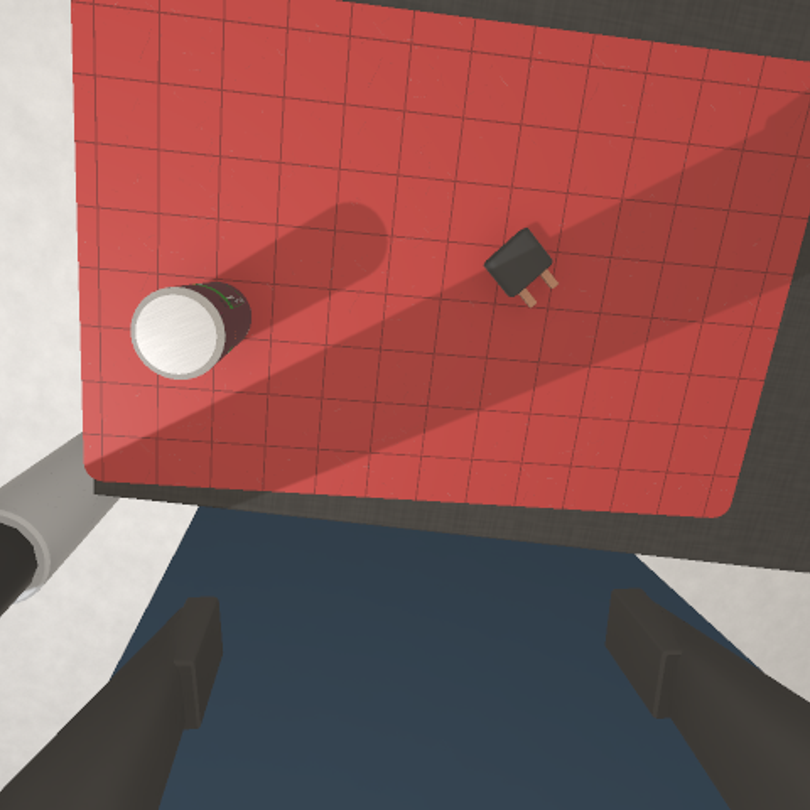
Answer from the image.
[request] Along the approach direction, how far must the gripper still advance to reach the can at (189,328)?
a) 10.7cm
b) 2.7cm
c) 5.4cm
d) 21.3cm
[reply] d
[request] Would the gripper still be short of the charger at (520,265) after advancing 46cm in the direction it points?
a) Yes
b) No
[reply] b
[request] Alignment to the can at (189,328), two components please: lateral and vertical.
a) right 10.2cm and down 3.6cm
b) left 10.2cm and up 3.6cm
c) right 10.2cm and up 3.6cm
d) left 10.2cm and down 3.6cm
[reply] b
[request] How far is it from the fingertips to point (459,453)?
a) 37.4cm
b) 10.2cm
c) 19.5cm
d) 71.8cm
[reply] a
[request] Before grasping the charger at (520,265), should you move the gripper right?
a) No
b) Yes
[reply] b
